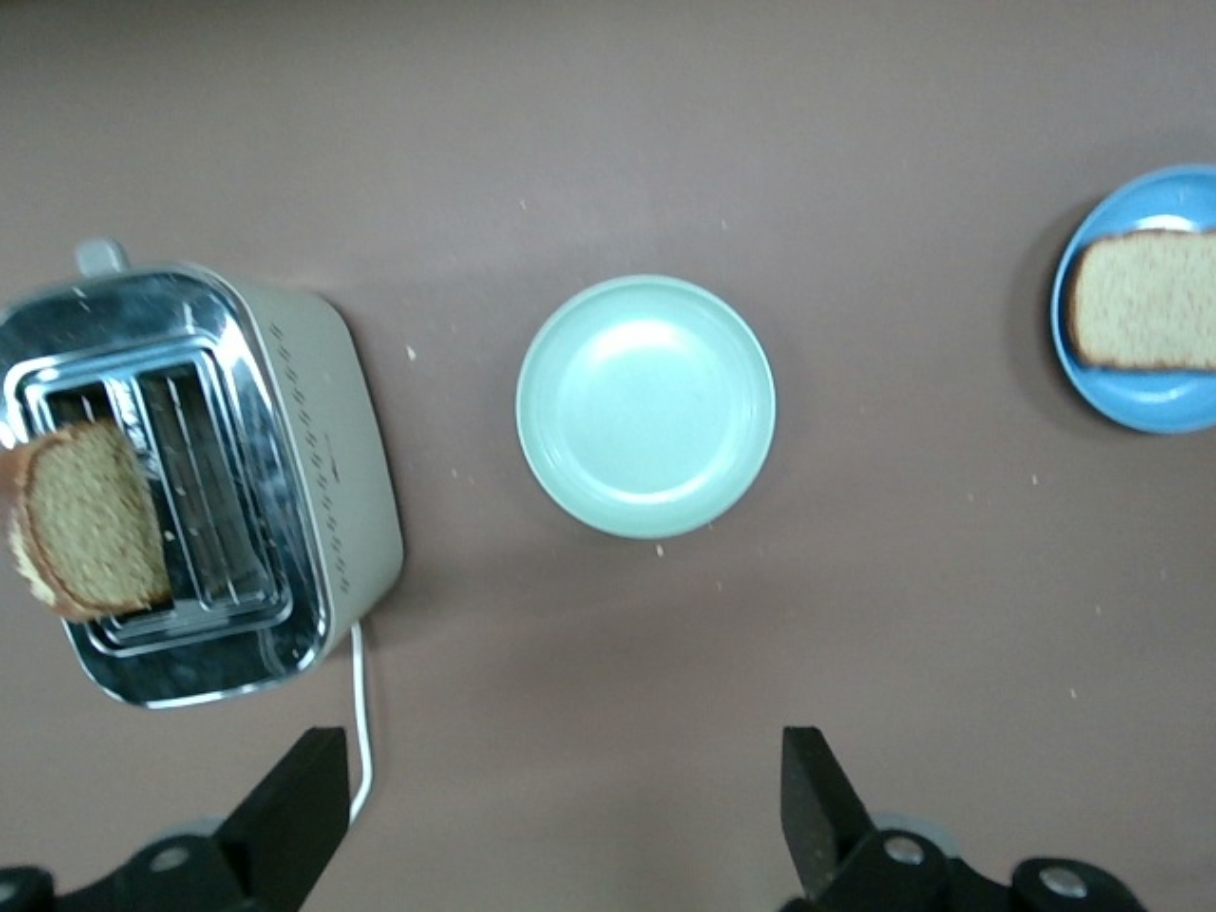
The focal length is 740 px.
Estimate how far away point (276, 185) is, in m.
0.562
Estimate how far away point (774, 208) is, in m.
0.570
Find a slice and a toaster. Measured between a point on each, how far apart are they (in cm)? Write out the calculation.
Slice: pixel (82, 523), depth ≈ 38.9 cm
Toaster: pixel (234, 388), depth ≈ 40.1 cm
Difference across the image ≈ 10.5 cm
Depth difference = 40.1 - 38.9 = 1.2 cm
Total distance = √(difference across the image² + depth difference²) = √(10.5² + 1.2²) = 10.6 cm
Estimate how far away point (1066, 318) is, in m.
0.573
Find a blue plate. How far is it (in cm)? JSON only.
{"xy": [1175, 198], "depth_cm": 56.7}
